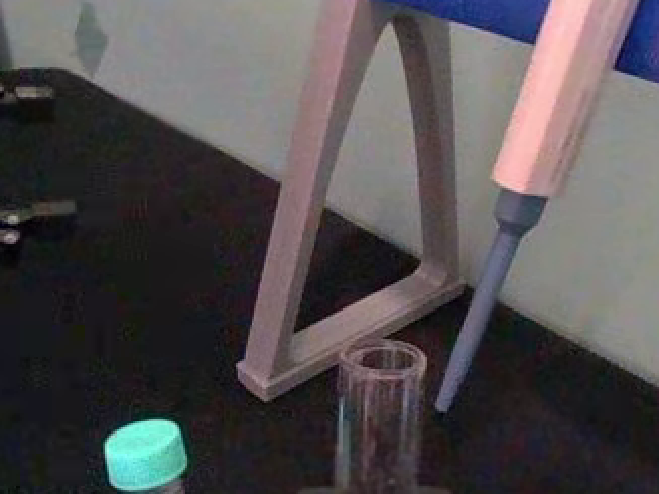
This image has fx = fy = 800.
Q1. Which one is deeper in the image, the spot at (369, 140) or the spot at (535, 476)?
A1. The spot at (369, 140).

Q2. Tell me how far into the scene the spot at (166, 204) sits, measured from the camera. Answer in centimetres.
A2. 60.0 centimetres.

Q3. Could you check which is nearer to the camera, the spot at (434, 71) or the spot at (480, 180)?
A3. The spot at (434, 71).

Q4. How much more remote from the camera is the spot at (524, 323) than the spot at (365, 15) (centimetres)?
A4. 13.2 centimetres.

Q5. Work out how far the spot at (166, 204) is from the spot at (434, 71). Answer in centimetres.
A5. 26.9 centimetres.

Q6. How far off is the spot at (524, 323) from the spot at (365, 15) (centimetres)?
A6. 22.5 centimetres.

